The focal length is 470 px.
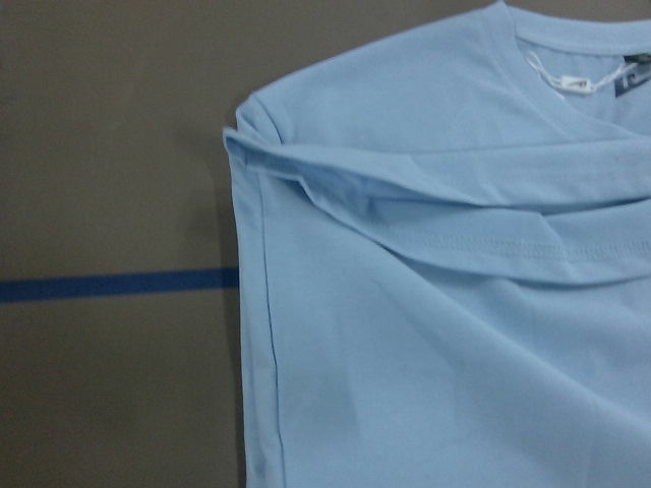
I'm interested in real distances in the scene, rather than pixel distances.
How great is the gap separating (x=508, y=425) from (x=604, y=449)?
4.8 cm

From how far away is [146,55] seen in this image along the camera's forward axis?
243 mm

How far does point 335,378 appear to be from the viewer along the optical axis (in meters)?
0.21

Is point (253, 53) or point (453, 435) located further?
point (253, 53)

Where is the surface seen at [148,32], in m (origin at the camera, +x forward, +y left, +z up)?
(0.247, 0.093, 0.112)

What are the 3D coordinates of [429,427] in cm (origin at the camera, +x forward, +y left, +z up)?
(21.4, -4.7, -8.2)

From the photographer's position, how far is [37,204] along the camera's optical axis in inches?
8.54

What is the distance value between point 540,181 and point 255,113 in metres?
0.15

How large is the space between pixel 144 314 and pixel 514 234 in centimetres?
18.2

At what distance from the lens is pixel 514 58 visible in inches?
10.84

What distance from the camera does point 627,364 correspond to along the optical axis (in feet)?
0.77

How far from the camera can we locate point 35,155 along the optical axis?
22.2 centimetres

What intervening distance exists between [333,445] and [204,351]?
0.07m

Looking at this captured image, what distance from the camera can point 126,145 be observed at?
0.755ft

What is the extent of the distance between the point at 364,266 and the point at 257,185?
0.07 meters

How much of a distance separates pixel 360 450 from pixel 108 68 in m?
0.22

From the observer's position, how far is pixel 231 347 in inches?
8.40

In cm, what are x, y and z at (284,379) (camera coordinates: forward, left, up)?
(21.2, 1.9, -6.0)

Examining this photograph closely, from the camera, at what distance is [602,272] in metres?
0.24

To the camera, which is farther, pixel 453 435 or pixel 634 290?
pixel 634 290
